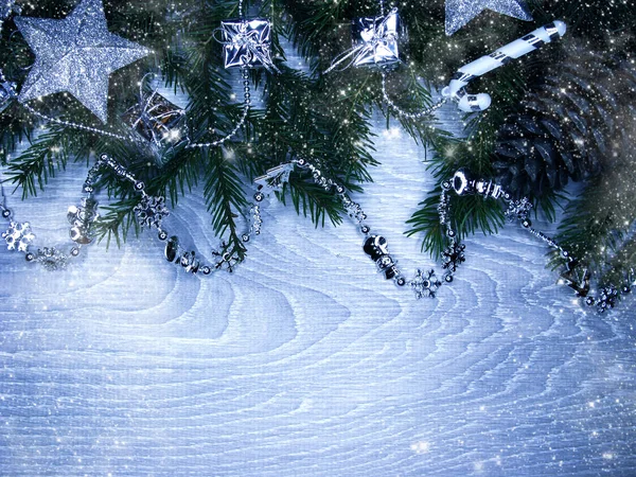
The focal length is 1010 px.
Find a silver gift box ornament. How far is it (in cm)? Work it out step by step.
Position in the image: (376, 39)
Opposite edges: (366, 65), (393, 9)
Size in pixels = √((393 − 366)² + (65 − 9)²) = 62 px
Real size ≈ 3.4 cm
Distance from the camera = focal length × real size / size in pixels = 1010 × 3.4 / 62 = 55.4 cm
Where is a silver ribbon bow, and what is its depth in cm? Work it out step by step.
Position in the image: (368, 42)
Opposite edges: (325, 73), (396, 15)
Size in pixels = √((396 − 325)² + (73 − 15)²) = 92 px
Real size ≈ 5.0 cm
Distance from the camera = focal length × real size / size in pixels = 1010 × 5.0 / 92 = 54.9 cm
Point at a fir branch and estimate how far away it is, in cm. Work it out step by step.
Position in the image: (224, 197)
Opposite edges: (213, 149), (241, 258)
Size in pixels = √((241 − 213)² + (258 − 149)²) = 113 px
Real size ≈ 6.3 cm
Distance from the camera = focal length × real size / size in pixels = 1010 × 6.3 / 113 = 56.3 cm
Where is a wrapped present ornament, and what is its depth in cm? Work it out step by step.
Position in the image: (158, 125)
Opposite edges: (140, 91), (173, 152)
Size in pixels = √((173 − 140)² + (152 − 91)²) = 69 px
Real size ≈ 3.7 cm
Distance from the camera = focal length × real size / size in pixels = 1010 × 3.7 / 69 = 54.2 cm
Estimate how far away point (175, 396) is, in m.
0.578
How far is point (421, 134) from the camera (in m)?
0.584
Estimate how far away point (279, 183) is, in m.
0.569
